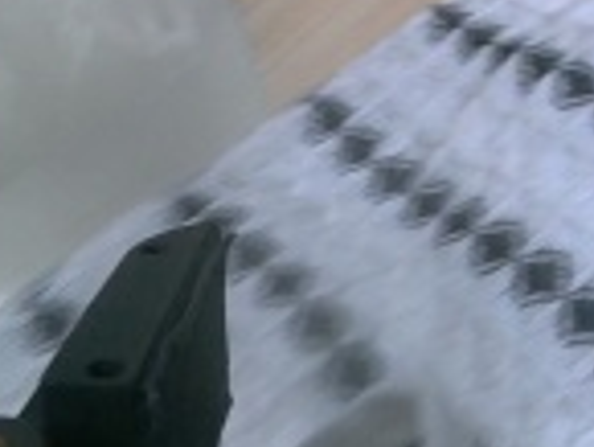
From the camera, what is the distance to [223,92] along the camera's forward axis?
8.12 inches

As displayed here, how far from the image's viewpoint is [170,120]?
20.4 cm

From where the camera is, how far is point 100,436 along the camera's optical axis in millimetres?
72

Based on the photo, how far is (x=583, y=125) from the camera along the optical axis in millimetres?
161

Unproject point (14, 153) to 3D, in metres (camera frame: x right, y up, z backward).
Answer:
(-0.062, 0.015, -0.202)

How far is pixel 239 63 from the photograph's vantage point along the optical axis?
0.21m

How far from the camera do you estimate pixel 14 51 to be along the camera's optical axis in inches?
8.38

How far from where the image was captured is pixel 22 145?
0.665 feet

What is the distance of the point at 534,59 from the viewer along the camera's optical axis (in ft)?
0.55

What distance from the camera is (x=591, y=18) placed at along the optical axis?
0.17 meters

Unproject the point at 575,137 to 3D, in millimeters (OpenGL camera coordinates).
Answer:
(51, 16, -161)
